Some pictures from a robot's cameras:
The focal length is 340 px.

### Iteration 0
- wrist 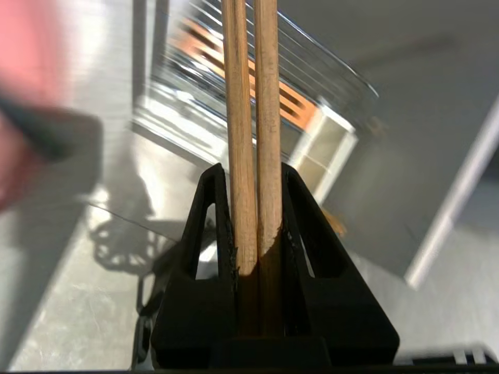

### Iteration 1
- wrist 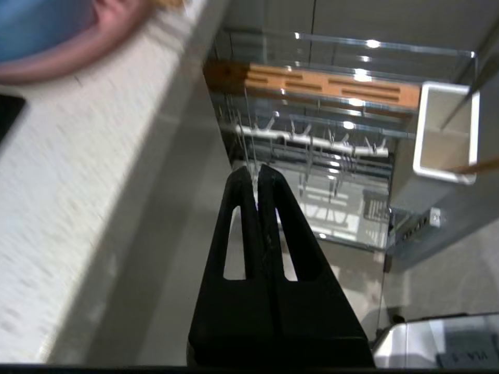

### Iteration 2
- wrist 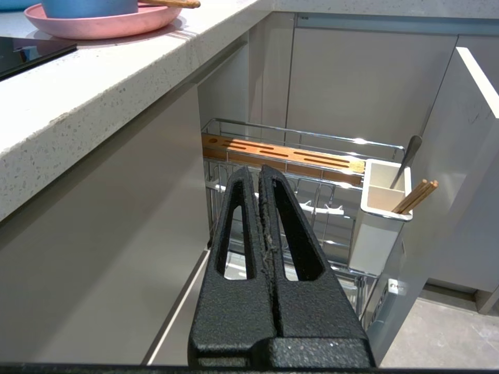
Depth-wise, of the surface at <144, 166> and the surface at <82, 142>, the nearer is the surface at <82, 142>.
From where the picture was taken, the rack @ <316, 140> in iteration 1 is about 60.7 cm away.
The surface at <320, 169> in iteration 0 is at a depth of 58.2 cm.
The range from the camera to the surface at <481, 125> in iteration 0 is 41.4 cm.
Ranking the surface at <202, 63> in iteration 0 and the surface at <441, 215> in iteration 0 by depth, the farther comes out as the surface at <202, 63> in iteration 0.
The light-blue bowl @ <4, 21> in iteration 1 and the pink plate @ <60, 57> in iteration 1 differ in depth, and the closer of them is the light-blue bowl.
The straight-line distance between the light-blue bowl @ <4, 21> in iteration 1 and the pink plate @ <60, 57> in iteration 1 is 3.8 cm.
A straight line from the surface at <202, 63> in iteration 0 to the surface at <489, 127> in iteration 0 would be 37.7 cm long.
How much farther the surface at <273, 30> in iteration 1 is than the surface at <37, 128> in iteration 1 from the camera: 43.2 cm.
